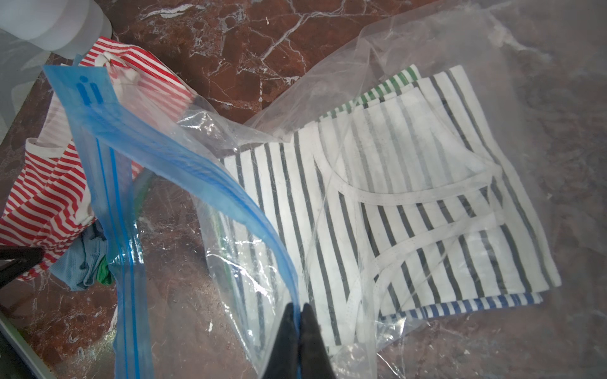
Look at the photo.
Is the gap between the camera and the spot at pixel (331,324) smaller than 0.3 m?
yes
What's the depth of the spot at pixel (302,180) in this frame? Answer in m. Round it.
0.23
For the spot at pixel (549,185) and the spot at pixel (127,340), whose distance to the camera is larger?
spot at pixel (127,340)
From this vantage point, how far off is the spot at pixel (297,58)? Answer in m. Round it.
0.28
Find the depth of the spot at pixel (386,330). Answer in m. Round it.
0.20
depth of the spot at pixel (538,192)
Answer in m. Round it.
0.20
If you measured straight from the spot at pixel (331,324) to the spot at pixel (386,330) with a ruler, what would you get? Answer in m. Round it.
0.05
